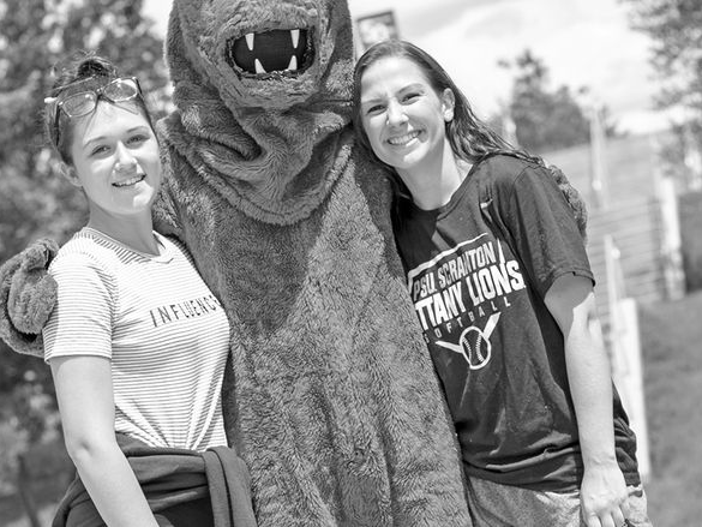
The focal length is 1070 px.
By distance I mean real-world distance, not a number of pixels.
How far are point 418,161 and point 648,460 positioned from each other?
681cm

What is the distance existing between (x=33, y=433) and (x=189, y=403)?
10198 mm

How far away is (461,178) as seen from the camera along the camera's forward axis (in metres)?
3.18

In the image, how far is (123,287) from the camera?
107 inches

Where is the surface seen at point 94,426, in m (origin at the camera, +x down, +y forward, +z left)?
(0.39, 2.54, 0.61)

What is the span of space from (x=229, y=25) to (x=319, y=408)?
3.59 feet

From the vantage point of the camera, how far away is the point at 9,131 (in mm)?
11765

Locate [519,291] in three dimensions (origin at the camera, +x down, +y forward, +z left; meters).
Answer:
(0.08, 2.97, -0.46)

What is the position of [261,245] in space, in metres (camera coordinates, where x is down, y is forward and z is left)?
(-0.05, 3.04, 0.26)

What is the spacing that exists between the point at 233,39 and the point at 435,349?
1.05m

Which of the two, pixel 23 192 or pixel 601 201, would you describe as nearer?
pixel 23 192

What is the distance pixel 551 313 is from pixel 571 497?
1.66 ft

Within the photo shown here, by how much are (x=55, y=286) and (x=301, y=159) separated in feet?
2.63

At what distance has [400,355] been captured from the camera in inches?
120

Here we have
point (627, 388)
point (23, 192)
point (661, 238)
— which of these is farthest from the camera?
point (661, 238)

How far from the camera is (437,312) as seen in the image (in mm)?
3079

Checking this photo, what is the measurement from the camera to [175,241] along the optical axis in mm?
3153

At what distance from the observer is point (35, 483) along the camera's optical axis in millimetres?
18334

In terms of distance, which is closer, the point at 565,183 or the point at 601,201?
the point at 565,183

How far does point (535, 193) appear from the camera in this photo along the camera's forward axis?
116 inches

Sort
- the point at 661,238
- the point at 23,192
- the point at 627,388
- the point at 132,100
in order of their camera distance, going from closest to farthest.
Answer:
1. the point at 132,100
2. the point at 627,388
3. the point at 23,192
4. the point at 661,238

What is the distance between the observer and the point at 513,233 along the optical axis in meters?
2.98

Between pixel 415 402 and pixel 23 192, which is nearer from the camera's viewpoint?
pixel 415 402
